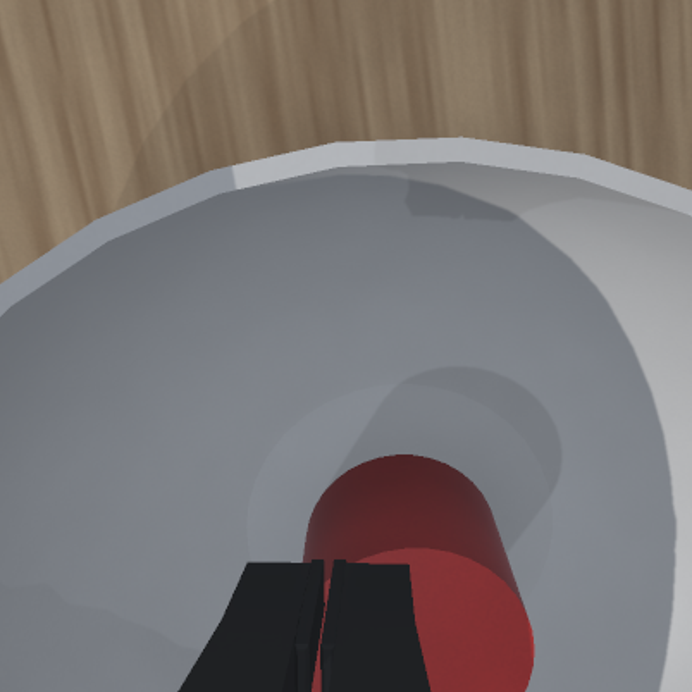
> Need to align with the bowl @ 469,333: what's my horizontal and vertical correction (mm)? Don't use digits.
Right twenty-three millimetres, up four millimetres.
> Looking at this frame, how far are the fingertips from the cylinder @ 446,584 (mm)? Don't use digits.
Sixty-eight millimetres.
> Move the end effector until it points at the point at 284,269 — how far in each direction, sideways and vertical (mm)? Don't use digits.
Left fourteen millimetres, up twenty-one millimetres.
